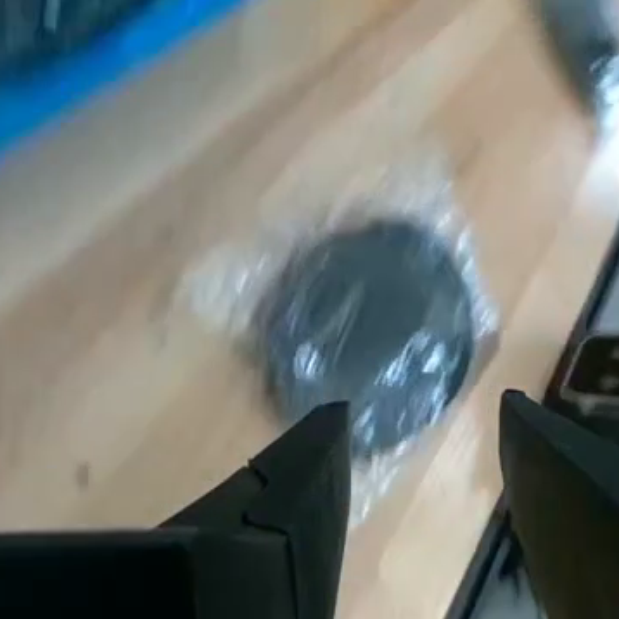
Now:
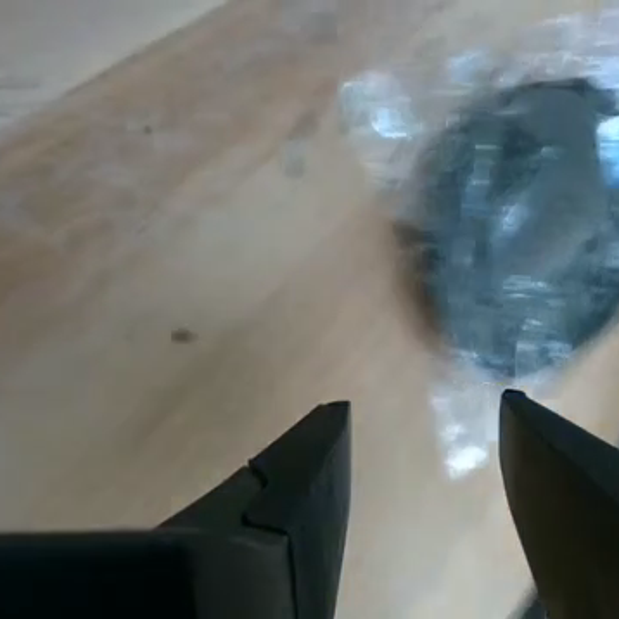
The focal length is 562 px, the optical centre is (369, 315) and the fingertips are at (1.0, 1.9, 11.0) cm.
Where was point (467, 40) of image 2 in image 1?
[285, 212]
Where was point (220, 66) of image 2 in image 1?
[87, 277]
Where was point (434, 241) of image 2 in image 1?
[276, 360]
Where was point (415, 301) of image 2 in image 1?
[272, 409]
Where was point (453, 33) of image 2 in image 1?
[275, 209]
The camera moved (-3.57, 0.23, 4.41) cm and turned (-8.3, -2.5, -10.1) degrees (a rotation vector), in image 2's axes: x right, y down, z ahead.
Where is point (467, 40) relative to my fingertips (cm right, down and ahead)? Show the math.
Match in image 1: (285, 212)
Lens distortion: small
With the camera's turn undone = (285, 212) rotated by (8.3, 2.5, 10.1) degrees = (334, 114)
Shift in x = 334 - 467 = -133 px
Pixels from centre = 334 - 369 = -35 px
Depth = (focal length × move right - pixels from centre × move ahead) / shift = (562 × (-3.57) - (-35) × 4.41) / (-133) = (-2006.34 - (-154.35)) / (-133) = -1851.99 / (-133) = 13.9 cm
Right of the camera = (x - centre x) × depth / focal length = (467 - 369) × 13.9 / 562 = 2.4 cm
Down from the camera = (y - centre y) × depth / focal length = (40 - 315) × 13.9 / 562 = -6.8 cm
From the fingertips = (right, down, depth) - fingertips = (2.4, -6.8, 13.9) - (1.0, 1.9, 11.0) = (1.4, -8.7, 2.9) cm
Between the fingers? no
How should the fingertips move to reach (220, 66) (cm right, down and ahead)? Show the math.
Match in image 1: (87, 277)
Lens distortion: small
With the camera's turn undone = (87, 277) rotated by (8.3, 2.5, 10.1) degrees = (128, 148)
Shift in x = 128 - 220 = -92 px
Pixels from centre = 128 - 369 = -241 px
Depth = (focal length × move right - pixels from centre × move ahead) / shift = (562 × (-3.57) - (-241) × 4.41) / (-92) = (-2006.34 - (-1062.81)) / (-92) = -943.53 / (-92) = 10.3 cm
Right of the camera = (x - centre x) × depth / focal length = (220 - 369) × 10.3 / 562 = -2.7 cm
Down from the camera = (y - centre y) × depth / focal length = (66 - 315) × 10.3 / 562 = -4.6 cm
From the fingertips = (right, down, depth) - fingertips = (-2.7, -4.6, 10.3) - (1.0, 1.9, 11.0) = (-3.7, -6.5, -0.7) cm
Between the fingers? no
